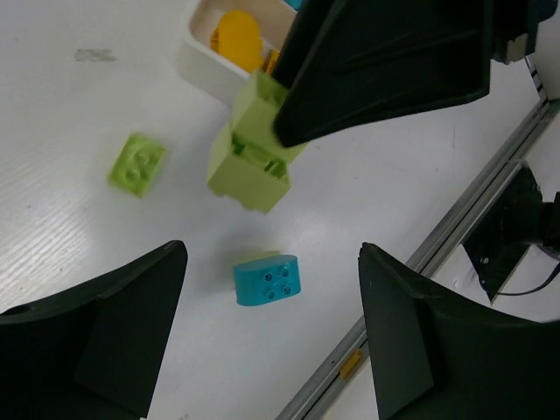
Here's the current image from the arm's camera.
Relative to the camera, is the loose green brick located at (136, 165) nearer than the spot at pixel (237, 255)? yes
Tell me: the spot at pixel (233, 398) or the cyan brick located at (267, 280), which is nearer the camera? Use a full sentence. Of the two, the spot at pixel (233, 398) and the cyan brick located at (267, 280), the one nearest the camera is the cyan brick located at (267, 280).
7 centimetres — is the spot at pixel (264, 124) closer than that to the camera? no
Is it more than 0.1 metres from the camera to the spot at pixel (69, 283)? yes
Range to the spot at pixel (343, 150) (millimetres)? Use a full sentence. From the lens, the spot at pixel (343, 150) is about 400 millimetres away.
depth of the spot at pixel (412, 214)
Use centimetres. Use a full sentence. In camera coordinates, the spot at pixel (412, 214) has a depth of 45.1 centimetres.
